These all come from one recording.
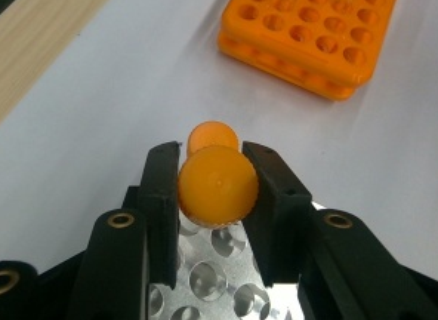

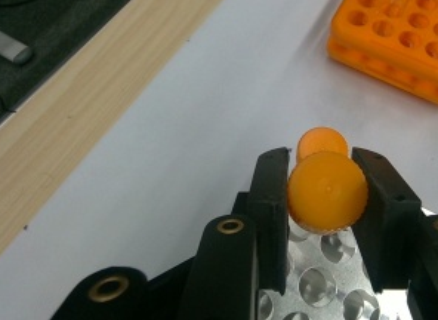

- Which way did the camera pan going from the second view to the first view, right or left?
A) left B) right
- B)
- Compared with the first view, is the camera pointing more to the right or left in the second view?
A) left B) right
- A)
